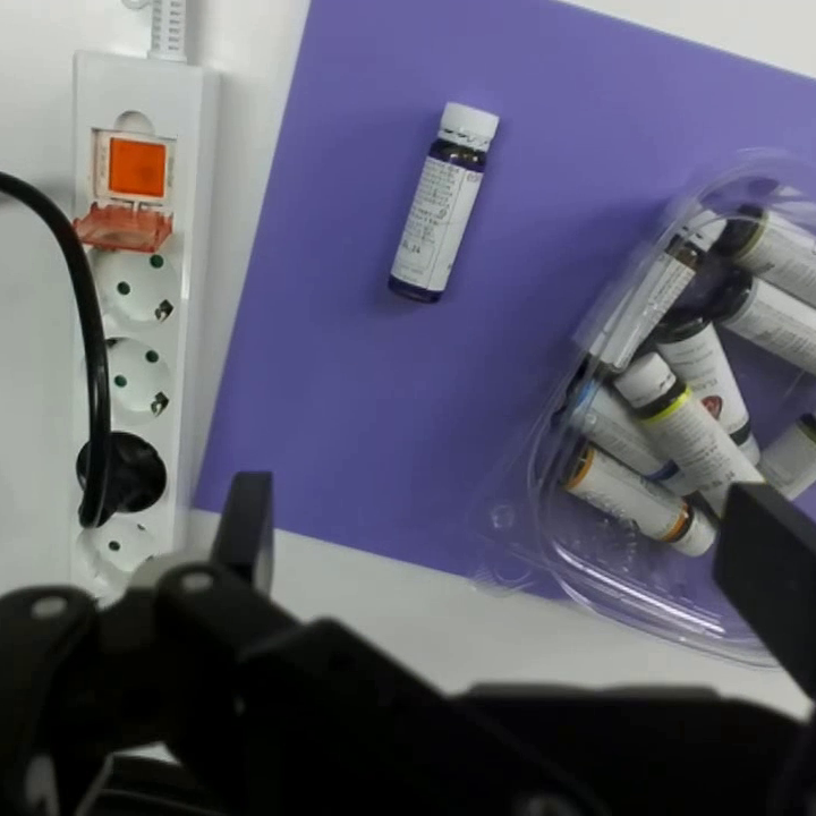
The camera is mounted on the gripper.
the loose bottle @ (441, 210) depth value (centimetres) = 33.4
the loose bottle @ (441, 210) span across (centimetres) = 2.4
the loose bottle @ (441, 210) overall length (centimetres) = 7.7
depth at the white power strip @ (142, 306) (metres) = 0.348
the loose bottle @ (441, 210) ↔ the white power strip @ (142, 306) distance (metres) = 0.130
